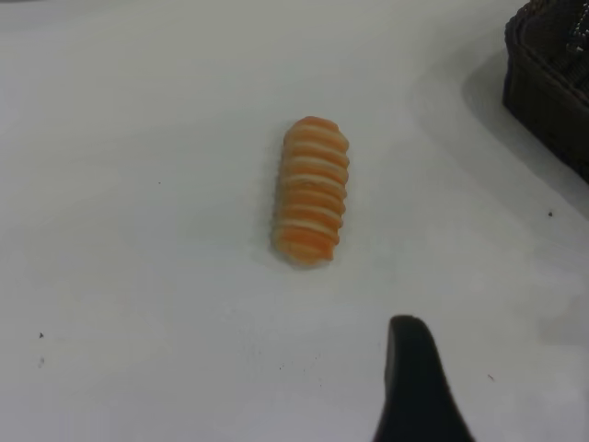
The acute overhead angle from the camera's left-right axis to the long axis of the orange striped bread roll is 84°.
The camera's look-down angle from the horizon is 63°.
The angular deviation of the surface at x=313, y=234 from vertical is 72°.
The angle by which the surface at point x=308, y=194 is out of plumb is 85°.
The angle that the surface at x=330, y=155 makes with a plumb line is 71°.
